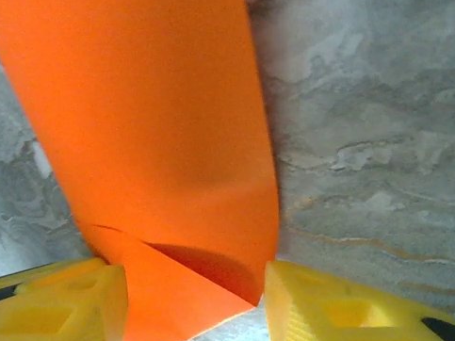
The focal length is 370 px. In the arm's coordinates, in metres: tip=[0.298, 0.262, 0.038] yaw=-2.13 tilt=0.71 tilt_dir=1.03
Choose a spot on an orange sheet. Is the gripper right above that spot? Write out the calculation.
Orange sheet: pixel (135, 75)
Spot straight below the gripper: (237, 242)
Offset right in the image ~ -0.032 m
Offset up in the image ~ 0.045 m
Image right, in the arm's axes = (cos(yaw), sin(yaw)) = (cos(-2.13), sin(-2.13)) = (-0.531, -0.848)
Image up, in the arm's axes = (-sin(yaw), cos(yaw)) = (0.848, -0.531)
Move = offset right * image right + offset up * image up = -0.032 * (-0.531, -0.848) + 0.045 * (0.848, -0.531) = (0.055, 0.003) m
Goal = tip + move = (0.298, 0.262) + (0.055, 0.003) = (0.353, 0.265) m
Length of the move = sqrt(0.055**2 + 0.003**2) = 0.055 m
Lined up (within 0.02 m)? 0.055 >= 0.02, so no
